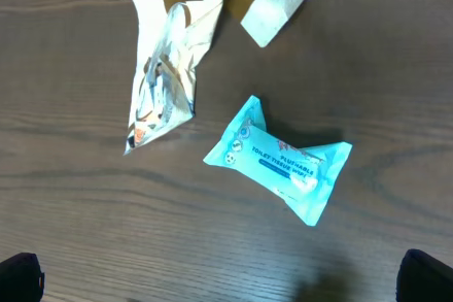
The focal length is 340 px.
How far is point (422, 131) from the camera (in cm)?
32.1
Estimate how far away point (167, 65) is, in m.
0.374
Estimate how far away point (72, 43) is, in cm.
47.5
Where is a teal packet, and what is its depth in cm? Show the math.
Pixel: (295, 171)
Edge pixels: (229, 124), (333, 186)
Span in the image = √((333 − 229)² + (186 − 124)²) = 121 px
Real span ≈ 11.6 cm
Depth = focal length × real span ÷ span in the image = 340 × 11.6 ÷ 121 = 32.6 cm
